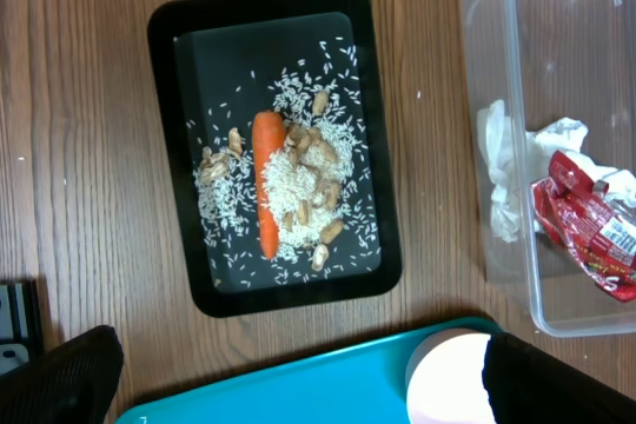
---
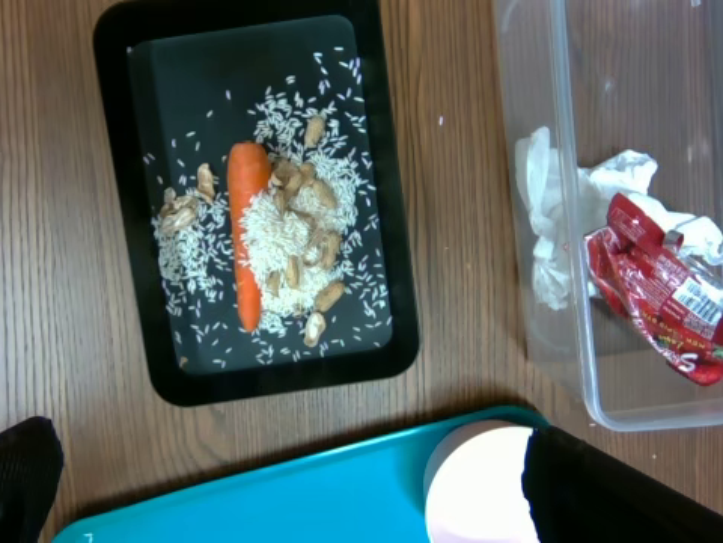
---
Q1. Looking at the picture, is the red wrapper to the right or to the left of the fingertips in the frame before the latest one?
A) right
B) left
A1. A

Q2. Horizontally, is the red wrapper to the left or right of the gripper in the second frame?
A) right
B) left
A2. A

